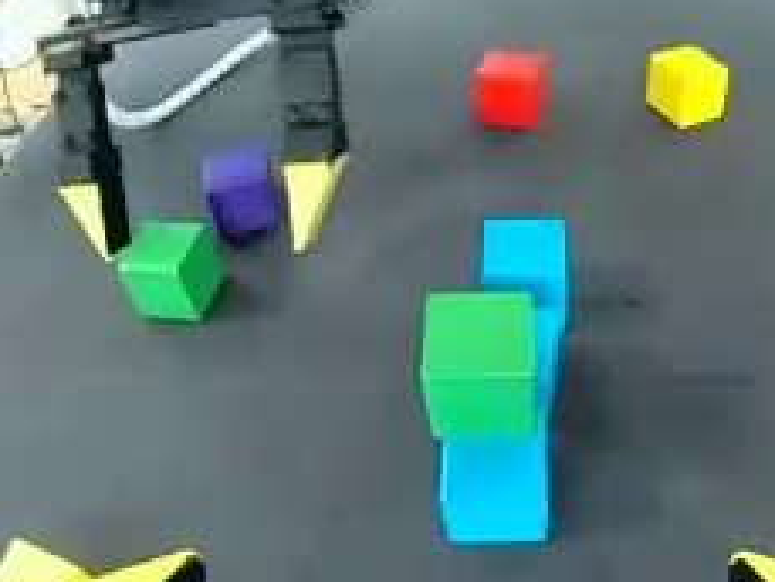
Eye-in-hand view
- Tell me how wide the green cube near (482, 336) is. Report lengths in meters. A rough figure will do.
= 0.03
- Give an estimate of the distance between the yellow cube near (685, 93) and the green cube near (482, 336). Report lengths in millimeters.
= 219
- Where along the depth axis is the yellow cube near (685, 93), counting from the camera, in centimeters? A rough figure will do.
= 34
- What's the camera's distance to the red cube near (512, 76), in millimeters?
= 344
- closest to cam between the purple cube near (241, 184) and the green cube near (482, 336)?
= green cube
